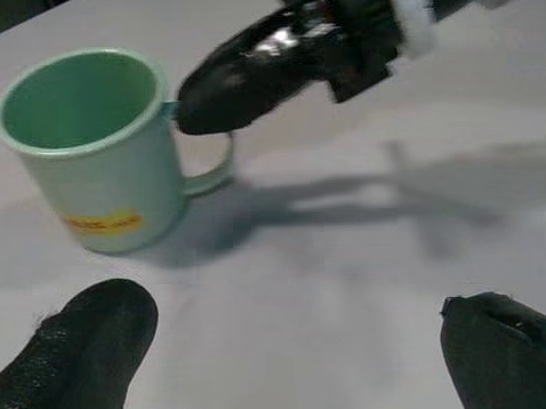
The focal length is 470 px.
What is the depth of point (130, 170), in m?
0.234
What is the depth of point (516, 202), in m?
0.270
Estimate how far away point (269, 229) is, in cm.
27.3
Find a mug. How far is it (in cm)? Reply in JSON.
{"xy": [97, 146], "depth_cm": 21.5}
